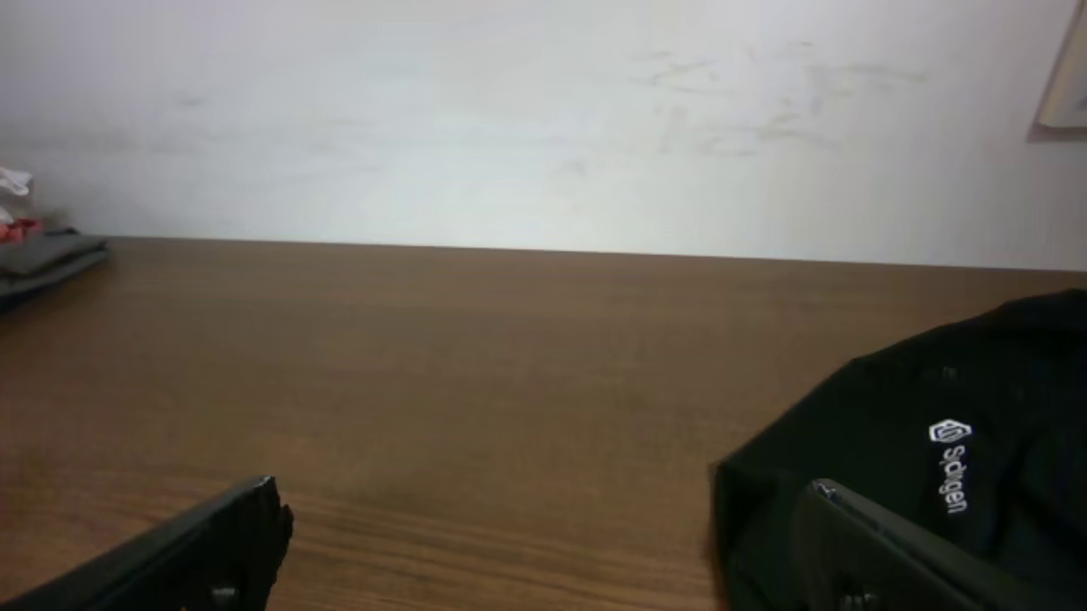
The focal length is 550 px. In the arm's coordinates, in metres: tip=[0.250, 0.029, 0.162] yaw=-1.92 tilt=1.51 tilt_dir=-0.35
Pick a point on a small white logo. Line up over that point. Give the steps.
Small white logo: at (948, 431)
Where the gripper would land: below the image
Gap right in the image ~ 0.245 m
Gap up in the image ~ 0.195 m
Image right, in the arm's axes = (cos(yaw), sin(yaw)) = (cos(-1.92), sin(-1.92)) = (-0.342, -0.940)
Image up, in the arm's axes = (-sin(yaw), cos(yaw)) = (0.940, -0.342)
Move = gap right * image right + gap up * image up = 0.245 * (-0.342, -0.940) + 0.195 * (0.940, -0.342) = (0.100, -0.297) m
Goal = tip + move = (0.250, 0.029) + (0.100, -0.297) = (0.350, -0.268) m
Distance to move = sqrt(0.100**2 + (-0.297)**2) = 0.313 m
Lined up before the move (within 0.02 m)? 0.313 >= 0.02, so no
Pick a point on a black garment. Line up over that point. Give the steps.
Black garment: at (987, 374)
Where the gripper would land: below the image
Gap right in the image ~ 0.298 m
Gap up in the image ~ 0.240 m
Image right, in the arm's axes = (cos(yaw), sin(yaw)) = (cos(-1.92), sin(-1.92)) = (-0.342, -0.940)
Image up, in the arm's axes = (-sin(yaw), cos(yaw)) = (0.940, -0.342)
Move = gap right * image right + gap up * image up = 0.298 * (-0.342, -0.940) + 0.240 * (0.940, -0.342) = (0.124, -0.362) m
Goal = tip + move = (0.250, 0.029) + (0.124, -0.362) = (0.374, -0.333) m
Distance to move = sqrt(0.124**2 + (-0.362)**2) = 0.383 m
Lined up before the move (within 0.02 m)? 0.383 >= 0.02, so no
